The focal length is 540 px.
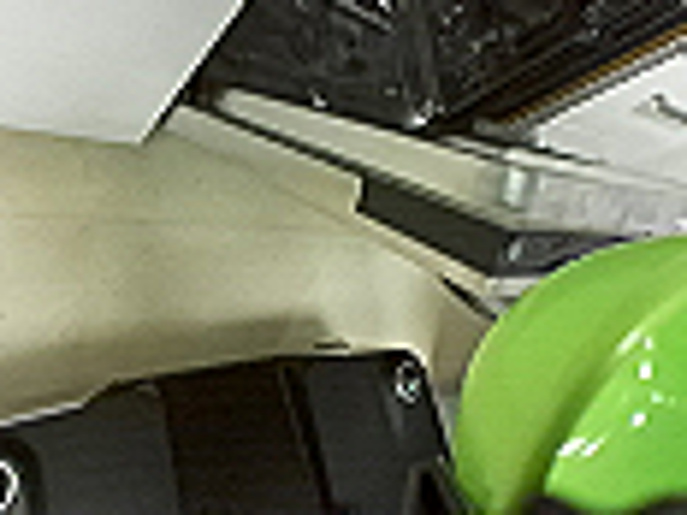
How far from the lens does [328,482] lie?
696 millimetres

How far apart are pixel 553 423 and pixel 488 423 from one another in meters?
0.02

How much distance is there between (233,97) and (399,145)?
0.34 metres

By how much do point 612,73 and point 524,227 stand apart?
26.20 inches

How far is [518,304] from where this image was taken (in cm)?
14.3

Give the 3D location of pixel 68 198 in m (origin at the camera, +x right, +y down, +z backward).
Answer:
(-0.440, -0.095, -0.881)

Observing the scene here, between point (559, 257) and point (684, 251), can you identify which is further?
point (559, 257)

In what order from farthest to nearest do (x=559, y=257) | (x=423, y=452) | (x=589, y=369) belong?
(x=423, y=452)
(x=559, y=257)
(x=589, y=369)

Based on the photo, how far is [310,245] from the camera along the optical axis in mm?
1133

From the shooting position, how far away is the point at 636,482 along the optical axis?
6.06 inches

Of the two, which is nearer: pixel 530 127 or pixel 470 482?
pixel 470 482

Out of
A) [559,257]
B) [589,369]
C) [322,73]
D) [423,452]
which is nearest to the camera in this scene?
[589,369]

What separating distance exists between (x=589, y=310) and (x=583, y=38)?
898mm

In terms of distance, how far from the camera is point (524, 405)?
0.12 meters

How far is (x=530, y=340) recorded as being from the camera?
124 mm

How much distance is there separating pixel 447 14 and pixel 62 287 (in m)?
0.89

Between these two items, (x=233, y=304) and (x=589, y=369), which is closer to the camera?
(x=589, y=369)

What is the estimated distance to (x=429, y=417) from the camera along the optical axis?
83.1cm

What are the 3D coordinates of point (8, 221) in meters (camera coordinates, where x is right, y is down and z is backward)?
(-0.500, -0.054, -0.827)

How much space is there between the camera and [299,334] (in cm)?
106.0

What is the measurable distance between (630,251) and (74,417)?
58.7 centimetres

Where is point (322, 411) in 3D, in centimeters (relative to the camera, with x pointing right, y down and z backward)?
(-2.7, 20.8, -72.9)

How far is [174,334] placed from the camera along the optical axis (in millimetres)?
922
